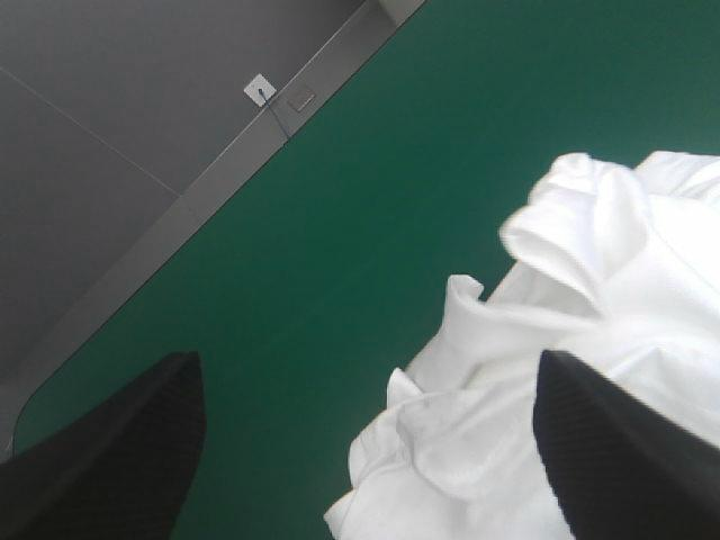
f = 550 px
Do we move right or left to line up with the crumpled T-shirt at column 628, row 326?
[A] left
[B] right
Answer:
B
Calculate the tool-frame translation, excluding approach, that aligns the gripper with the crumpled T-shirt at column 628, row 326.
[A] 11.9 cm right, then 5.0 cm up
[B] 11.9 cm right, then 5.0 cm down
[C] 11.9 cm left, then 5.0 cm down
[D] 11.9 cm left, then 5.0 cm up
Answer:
B
